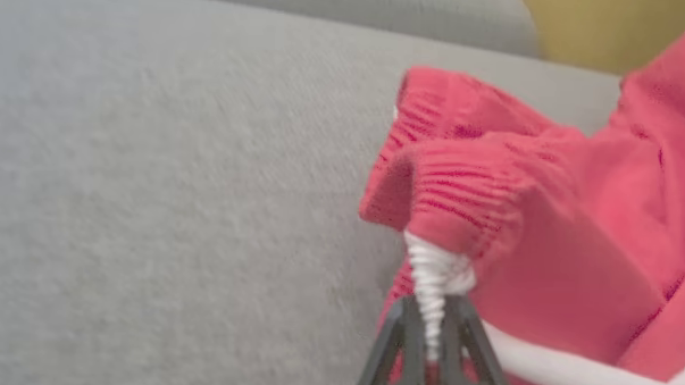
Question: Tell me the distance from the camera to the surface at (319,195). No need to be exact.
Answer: 20 centimeters

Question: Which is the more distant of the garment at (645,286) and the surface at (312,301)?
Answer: the surface at (312,301)

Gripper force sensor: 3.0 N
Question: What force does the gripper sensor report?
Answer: The gripper sensor reports a force of 3.0 N.

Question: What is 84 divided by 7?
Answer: It is 12.

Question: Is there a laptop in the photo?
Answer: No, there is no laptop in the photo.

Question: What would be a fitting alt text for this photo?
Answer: A robot gripper reaches toward a crumpled pinkish-red garment with ribbed edges on a grey fabric surface.

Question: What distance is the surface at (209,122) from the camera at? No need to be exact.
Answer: 22 centimeters

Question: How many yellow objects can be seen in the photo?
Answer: Just one.

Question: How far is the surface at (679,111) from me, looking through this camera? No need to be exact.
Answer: 21 centimeters

